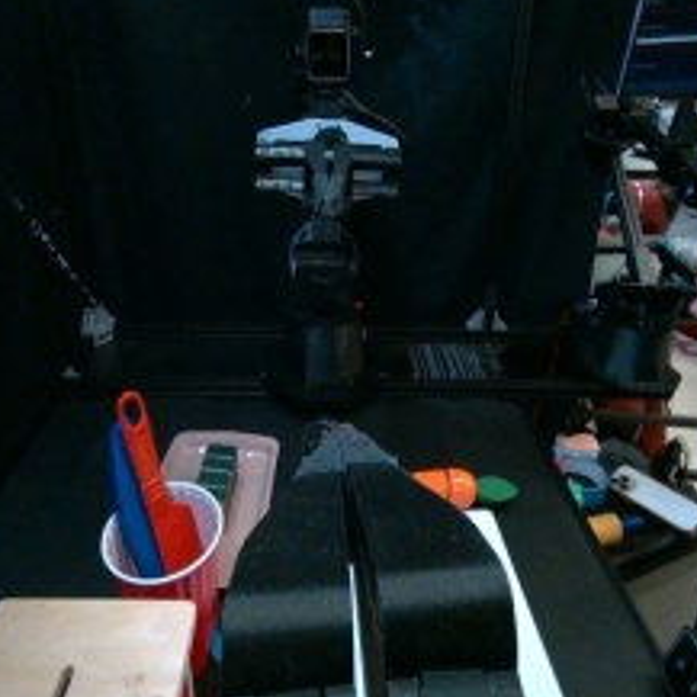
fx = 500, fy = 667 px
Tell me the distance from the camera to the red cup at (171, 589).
Close to 0.347 meters.
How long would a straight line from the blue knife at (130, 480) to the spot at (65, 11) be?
That's roughly 0.625 meters.
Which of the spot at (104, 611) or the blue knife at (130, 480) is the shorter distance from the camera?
The spot at (104, 611) is nearer.
